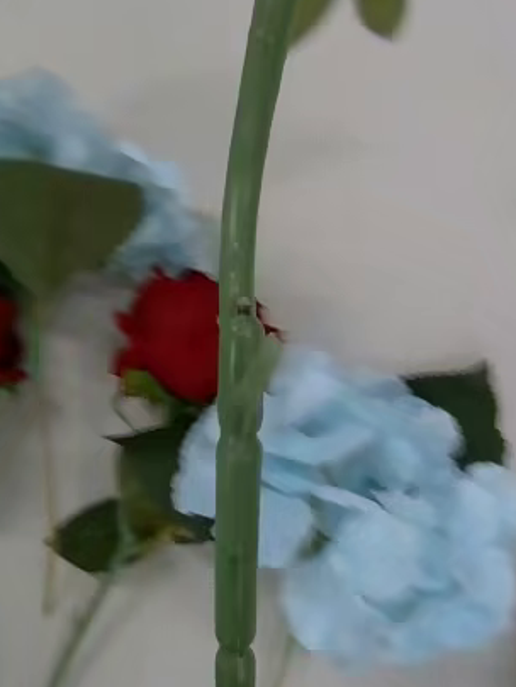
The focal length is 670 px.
<question>The point at (421, 150) is less than 17 centimetres from camera, true?</question>
<answer>no</answer>
<question>depth of the point at (157, 92)
[centimetres] No need to be exact.</question>
<answer>42 centimetres, roughly.</answer>
<question>In this photo, does the point at (343, 255) lie less than 76 centimetres from the point the shot was taken from?</question>
<answer>yes</answer>
<question>Tell me the distance from the viewpoint to the point at (421, 233). [centimetres] No need to be exact.</question>
<answer>37 centimetres from the camera.</answer>
<question>What's the spatial distance between the point at (157, 92) and the point at (484, 635), in centimetres? No need to be exact.</question>
<answer>Estimated: 35 centimetres.</answer>
<question>At what distance from the camera does the point at (7, 508) appear, in centimetres? No need to be exact.</question>
<answer>40 centimetres or so.</answer>
